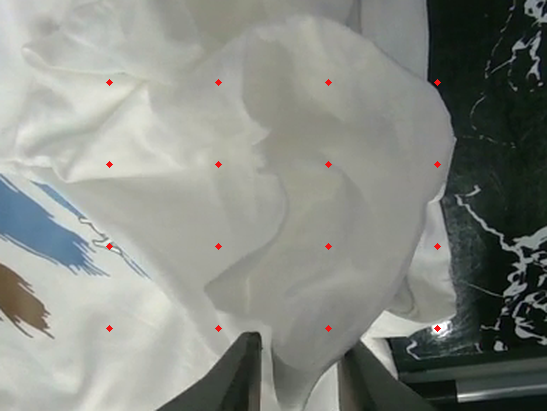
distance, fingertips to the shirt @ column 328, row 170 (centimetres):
4.9
